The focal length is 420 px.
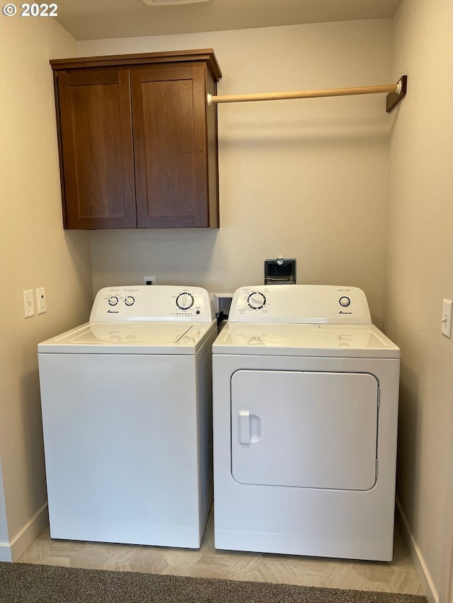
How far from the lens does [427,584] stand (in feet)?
5.03

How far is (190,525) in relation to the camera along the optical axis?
1.76 m

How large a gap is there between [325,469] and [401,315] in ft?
2.63

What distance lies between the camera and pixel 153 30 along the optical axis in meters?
2.25

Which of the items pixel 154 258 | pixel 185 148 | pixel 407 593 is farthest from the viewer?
pixel 154 258

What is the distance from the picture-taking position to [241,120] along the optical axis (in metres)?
2.32

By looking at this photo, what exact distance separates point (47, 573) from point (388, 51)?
2.92 metres

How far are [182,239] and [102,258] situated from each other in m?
0.51

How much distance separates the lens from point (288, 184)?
2.35 meters

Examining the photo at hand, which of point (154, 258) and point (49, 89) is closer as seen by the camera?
point (49, 89)

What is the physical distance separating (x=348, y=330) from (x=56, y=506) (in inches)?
60.4

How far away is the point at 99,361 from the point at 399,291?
1.41 m

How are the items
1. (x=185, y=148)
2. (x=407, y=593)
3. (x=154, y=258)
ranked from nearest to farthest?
(x=407, y=593)
(x=185, y=148)
(x=154, y=258)

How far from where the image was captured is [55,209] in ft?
6.98

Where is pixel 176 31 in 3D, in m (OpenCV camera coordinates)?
(-0.27, -1.46, 2.26)

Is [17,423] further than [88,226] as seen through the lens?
No

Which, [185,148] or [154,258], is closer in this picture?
[185,148]

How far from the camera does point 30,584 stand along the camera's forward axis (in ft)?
5.41

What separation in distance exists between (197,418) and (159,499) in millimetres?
394

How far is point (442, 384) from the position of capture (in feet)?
4.75

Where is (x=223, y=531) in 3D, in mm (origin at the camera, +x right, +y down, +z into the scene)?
(-13, 966, 1754)

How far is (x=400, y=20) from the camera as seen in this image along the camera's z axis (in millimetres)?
2018

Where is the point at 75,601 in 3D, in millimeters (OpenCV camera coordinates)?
(-566, 1124, 1563)
